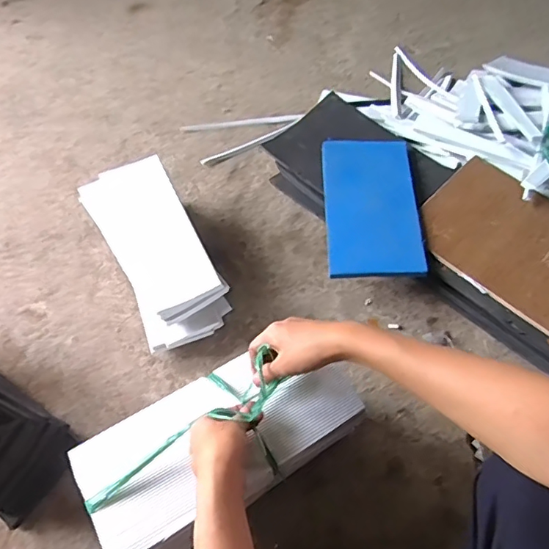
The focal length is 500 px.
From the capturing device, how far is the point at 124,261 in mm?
849

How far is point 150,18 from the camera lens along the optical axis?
4.234 feet

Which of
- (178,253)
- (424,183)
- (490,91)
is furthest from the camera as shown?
(490,91)

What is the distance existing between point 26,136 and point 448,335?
3.033 ft

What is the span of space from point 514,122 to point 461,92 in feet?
0.582

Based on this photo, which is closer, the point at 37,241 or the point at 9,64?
the point at 37,241

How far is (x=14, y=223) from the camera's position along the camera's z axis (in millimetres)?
958

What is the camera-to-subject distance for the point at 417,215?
80.9cm

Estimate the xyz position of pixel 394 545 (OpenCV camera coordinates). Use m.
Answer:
(0.159, 0.360, 0.641)

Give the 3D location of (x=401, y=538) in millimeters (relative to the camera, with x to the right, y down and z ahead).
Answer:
(169, 352, 644)

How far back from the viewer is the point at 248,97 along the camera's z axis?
1109 mm

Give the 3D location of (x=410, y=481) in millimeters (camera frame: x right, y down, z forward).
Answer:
(189, 286, 671)

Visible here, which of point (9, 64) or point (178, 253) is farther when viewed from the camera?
point (9, 64)

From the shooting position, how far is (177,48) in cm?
123.4

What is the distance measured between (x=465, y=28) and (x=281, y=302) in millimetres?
921

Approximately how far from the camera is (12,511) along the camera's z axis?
0.653 m

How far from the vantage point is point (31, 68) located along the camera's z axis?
1.236 metres

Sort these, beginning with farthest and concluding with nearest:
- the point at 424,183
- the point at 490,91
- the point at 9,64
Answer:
the point at 9,64 → the point at 490,91 → the point at 424,183

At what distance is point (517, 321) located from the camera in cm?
72.6

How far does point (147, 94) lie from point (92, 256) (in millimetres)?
438

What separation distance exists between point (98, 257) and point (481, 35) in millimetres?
1078

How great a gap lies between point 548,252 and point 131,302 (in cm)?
67.6

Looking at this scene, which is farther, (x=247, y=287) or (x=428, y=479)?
(x=247, y=287)
